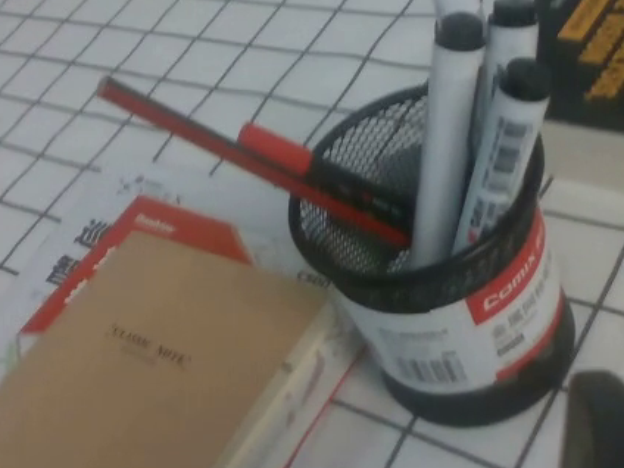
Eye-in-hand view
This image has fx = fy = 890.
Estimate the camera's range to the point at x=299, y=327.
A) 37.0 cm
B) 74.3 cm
A

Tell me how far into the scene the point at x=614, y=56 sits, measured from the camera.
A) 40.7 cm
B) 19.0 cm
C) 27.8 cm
A

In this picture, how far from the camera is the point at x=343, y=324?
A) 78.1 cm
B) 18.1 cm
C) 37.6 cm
C

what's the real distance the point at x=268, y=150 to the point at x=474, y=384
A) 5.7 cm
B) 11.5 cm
B

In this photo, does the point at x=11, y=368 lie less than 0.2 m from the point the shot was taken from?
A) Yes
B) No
B

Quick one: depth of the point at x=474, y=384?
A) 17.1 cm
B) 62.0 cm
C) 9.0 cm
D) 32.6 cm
D

